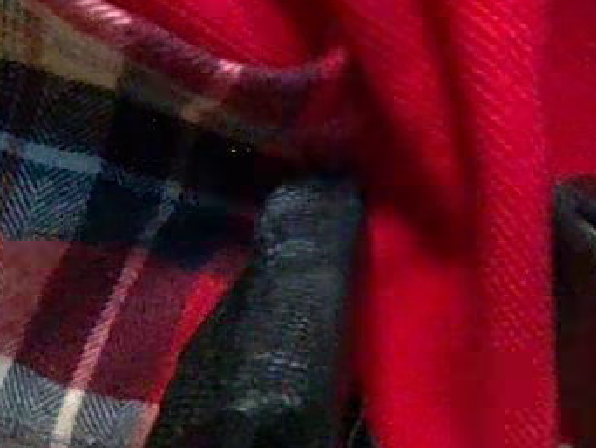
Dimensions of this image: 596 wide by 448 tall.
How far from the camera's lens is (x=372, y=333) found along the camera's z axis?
0.09m

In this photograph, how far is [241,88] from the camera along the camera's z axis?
8.2 centimetres

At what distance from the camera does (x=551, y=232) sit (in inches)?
3.18

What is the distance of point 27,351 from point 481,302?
0.07 m

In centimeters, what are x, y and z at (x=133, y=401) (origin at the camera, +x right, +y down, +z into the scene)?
(-2.3, 2.6, 11.1)

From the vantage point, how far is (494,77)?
2.77 inches

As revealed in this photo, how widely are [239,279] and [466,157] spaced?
0.091 ft

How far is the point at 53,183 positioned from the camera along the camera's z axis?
0.10m

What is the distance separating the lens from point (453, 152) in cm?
7.8

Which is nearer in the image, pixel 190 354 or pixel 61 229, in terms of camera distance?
pixel 190 354

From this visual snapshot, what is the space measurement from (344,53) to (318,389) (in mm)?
37

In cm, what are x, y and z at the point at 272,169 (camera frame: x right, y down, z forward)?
(-0.3, -0.7, 9.7)

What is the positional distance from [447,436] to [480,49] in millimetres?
51

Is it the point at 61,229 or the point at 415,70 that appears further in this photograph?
the point at 61,229

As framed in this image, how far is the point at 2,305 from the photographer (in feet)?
0.36

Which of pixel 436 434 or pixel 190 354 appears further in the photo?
pixel 436 434

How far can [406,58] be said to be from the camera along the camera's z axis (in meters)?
0.07

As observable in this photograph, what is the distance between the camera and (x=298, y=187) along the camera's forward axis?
0.09m

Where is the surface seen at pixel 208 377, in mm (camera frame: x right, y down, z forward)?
(-7, 13, 65)

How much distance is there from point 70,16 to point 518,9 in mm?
48

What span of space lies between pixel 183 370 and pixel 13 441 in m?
0.06
